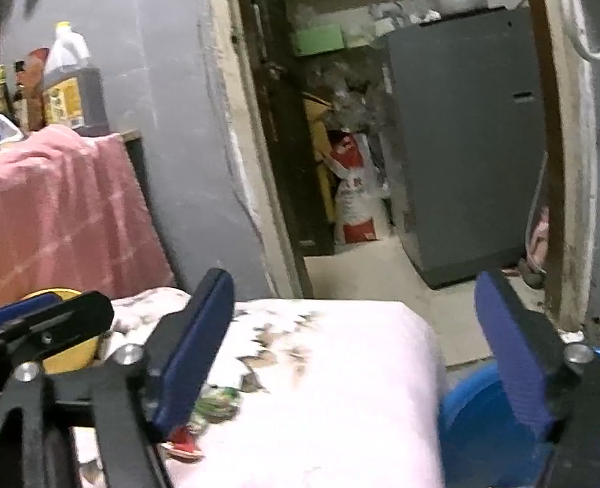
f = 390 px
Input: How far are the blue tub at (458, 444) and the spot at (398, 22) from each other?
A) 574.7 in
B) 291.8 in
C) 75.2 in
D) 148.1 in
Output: C
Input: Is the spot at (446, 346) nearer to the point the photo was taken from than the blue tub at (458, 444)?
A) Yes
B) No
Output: B
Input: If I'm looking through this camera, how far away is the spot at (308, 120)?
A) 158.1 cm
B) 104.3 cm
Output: A
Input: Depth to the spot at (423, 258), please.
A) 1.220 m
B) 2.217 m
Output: A
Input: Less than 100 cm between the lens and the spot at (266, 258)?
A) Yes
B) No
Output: A
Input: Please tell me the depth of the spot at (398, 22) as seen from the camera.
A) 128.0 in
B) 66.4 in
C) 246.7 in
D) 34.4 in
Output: B
